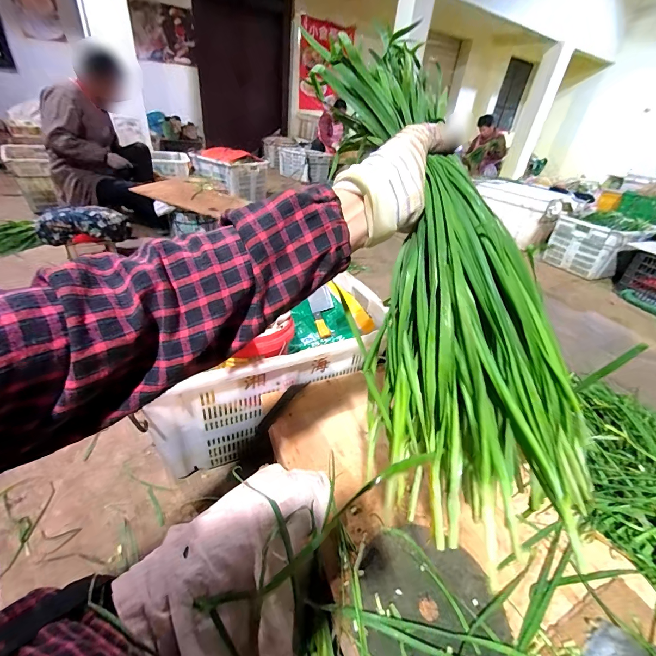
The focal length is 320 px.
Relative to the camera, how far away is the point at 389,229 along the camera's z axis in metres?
0.277

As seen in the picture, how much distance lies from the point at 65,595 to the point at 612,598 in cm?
70.5

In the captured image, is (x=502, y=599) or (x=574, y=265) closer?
(x=502, y=599)

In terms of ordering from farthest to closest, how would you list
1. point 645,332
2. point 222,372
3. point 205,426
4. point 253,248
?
point 645,332, point 205,426, point 222,372, point 253,248

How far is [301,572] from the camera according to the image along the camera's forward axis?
453 millimetres

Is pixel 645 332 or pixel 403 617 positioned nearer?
pixel 403 617

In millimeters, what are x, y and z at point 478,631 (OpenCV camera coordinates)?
(194, 390, 411)

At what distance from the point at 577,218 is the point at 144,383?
2426mm

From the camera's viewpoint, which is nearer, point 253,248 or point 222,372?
point 253,248

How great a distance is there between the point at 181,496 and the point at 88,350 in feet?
2.335

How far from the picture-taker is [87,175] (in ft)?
5.792

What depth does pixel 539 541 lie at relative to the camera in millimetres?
512

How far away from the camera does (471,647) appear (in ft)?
1.312

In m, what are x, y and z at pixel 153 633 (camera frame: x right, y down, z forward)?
(-0.189, 0.331, 0.347)

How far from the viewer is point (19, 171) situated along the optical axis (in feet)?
5.887

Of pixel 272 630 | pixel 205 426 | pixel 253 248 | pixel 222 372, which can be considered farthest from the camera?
pixel 205 426

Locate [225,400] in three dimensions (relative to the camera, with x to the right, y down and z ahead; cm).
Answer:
(-22.0, 15.6, 68.8)

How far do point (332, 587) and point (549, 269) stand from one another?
2.278m

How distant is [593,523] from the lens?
1.817ft

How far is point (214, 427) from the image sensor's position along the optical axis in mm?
711

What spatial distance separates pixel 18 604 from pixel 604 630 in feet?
2.252

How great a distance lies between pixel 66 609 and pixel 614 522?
80.8 cm

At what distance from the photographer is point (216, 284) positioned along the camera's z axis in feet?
0.749
